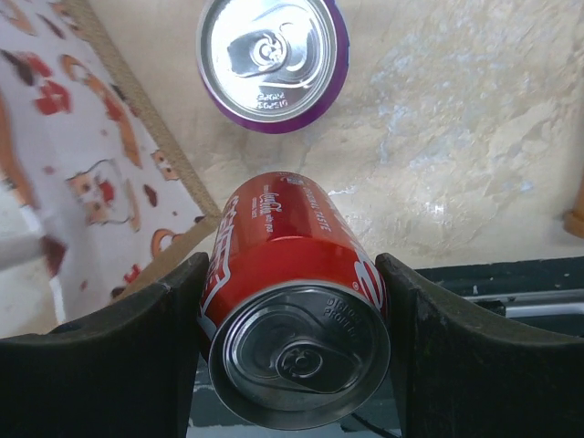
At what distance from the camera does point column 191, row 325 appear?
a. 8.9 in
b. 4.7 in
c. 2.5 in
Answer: b. 4.7 in
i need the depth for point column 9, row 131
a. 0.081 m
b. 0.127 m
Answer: b. 0.127 m
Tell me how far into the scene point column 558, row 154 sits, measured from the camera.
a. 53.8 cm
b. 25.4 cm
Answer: b. 25.4 cm
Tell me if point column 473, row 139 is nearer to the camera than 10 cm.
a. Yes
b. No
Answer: b. No
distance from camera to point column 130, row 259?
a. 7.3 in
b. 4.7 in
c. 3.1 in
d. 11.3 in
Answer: a. 7.3 in
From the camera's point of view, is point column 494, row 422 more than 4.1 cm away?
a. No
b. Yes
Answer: b. Yes
